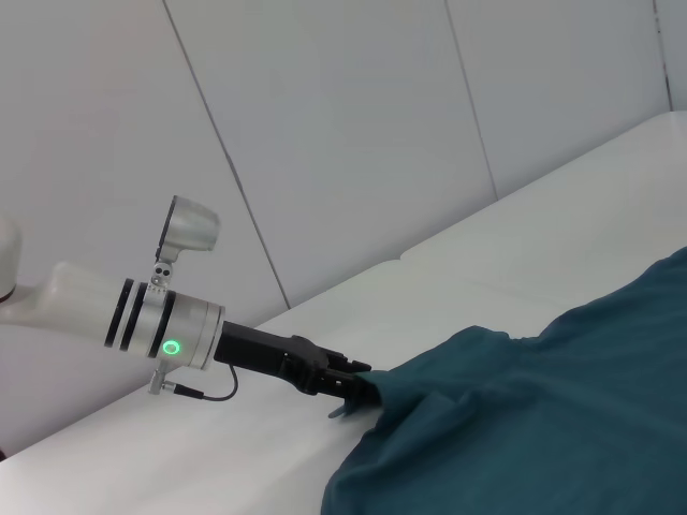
Going straight from the point at (371, 236) to the shirt @ (558, 420) covers 529 millimetres.
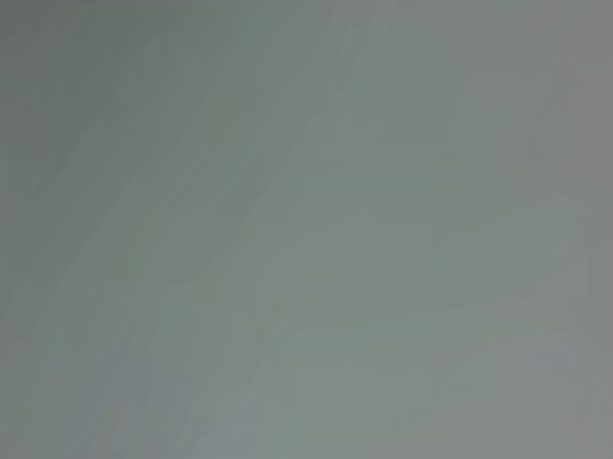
Going straight from the point at (109, 75) to the point at (148, 438) covers 256 millimetres.
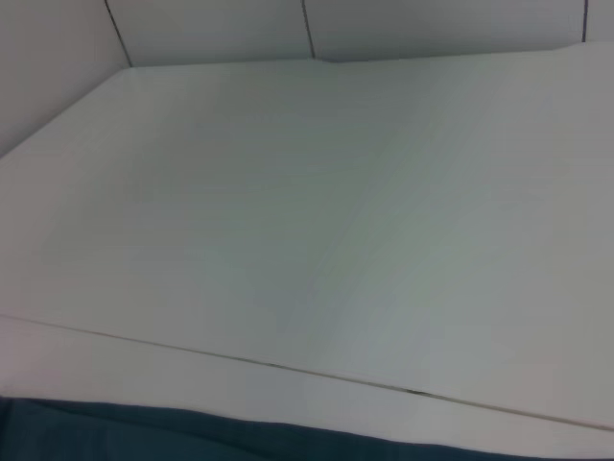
Going straight from the shirt @ (145, 431) to the point at (531, 338) covers 287 millimetres.
